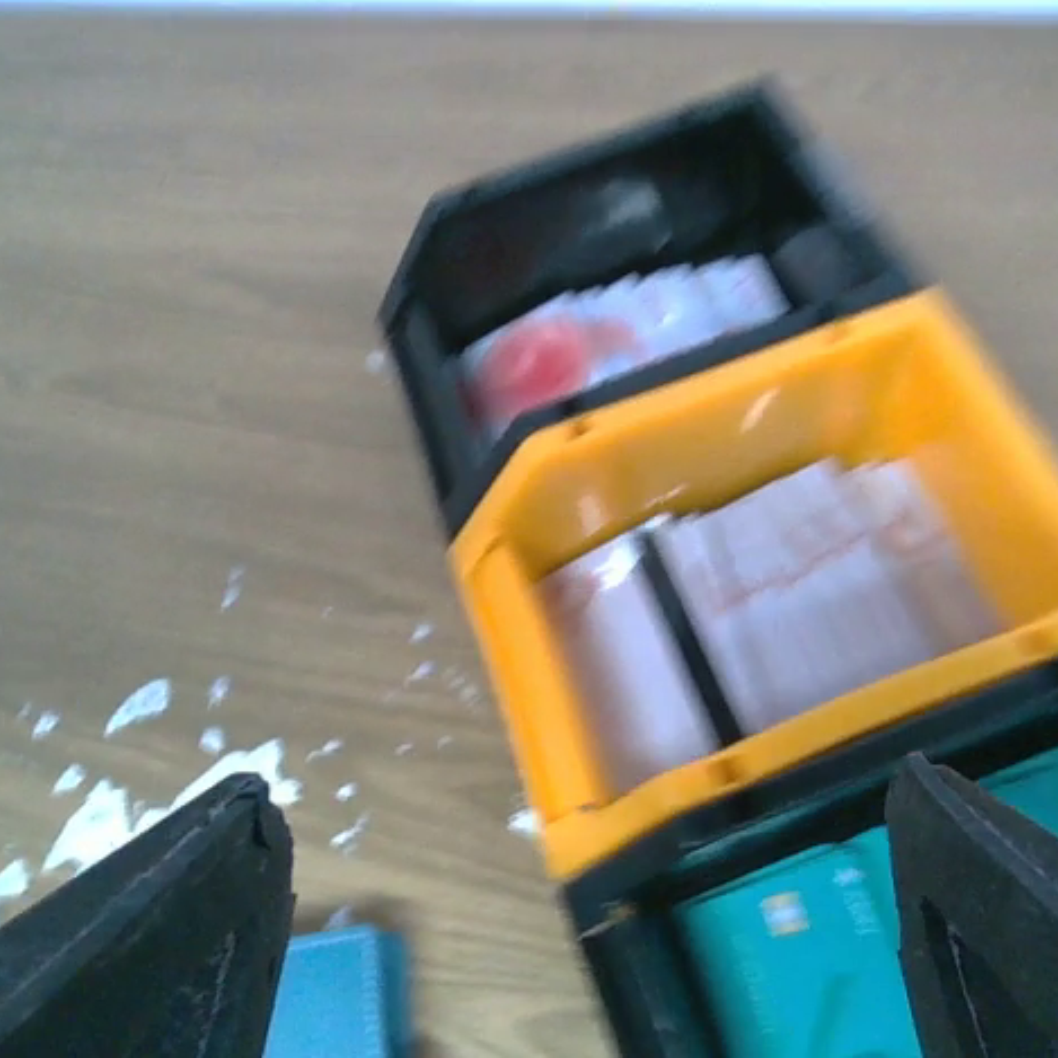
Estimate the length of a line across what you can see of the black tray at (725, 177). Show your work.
Physical span ≈ 18.1 cm
Edge pixels: (404, 386), (830, 160)
Apparent span = sqrt((830 - 404)^2 + (386 - 160)^2) = 482 px
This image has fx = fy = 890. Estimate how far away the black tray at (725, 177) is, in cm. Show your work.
Distance from the camera = focal length * physical span / apparent span = 890 * 18.1 / 482 = 33.4 cm
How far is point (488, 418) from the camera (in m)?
0.361
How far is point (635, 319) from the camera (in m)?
0.374
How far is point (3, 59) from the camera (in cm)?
56.4
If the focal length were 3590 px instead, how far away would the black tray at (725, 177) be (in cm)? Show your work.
Distance from the camera = focal length * physical span / apparent span = 3590 * 18.1 / 482 = 134.8 cm
